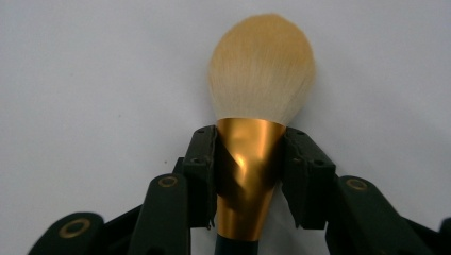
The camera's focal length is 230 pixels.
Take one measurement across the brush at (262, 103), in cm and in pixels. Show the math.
Physical size ≈ 7.3 cm
Edges: (259, 15), (266, 215)
Size in pixels = √((266 - 259)² + (215 - 15)²) = 200 px
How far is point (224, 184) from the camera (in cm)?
7.7
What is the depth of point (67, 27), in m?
0.131
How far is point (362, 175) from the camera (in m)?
0.109
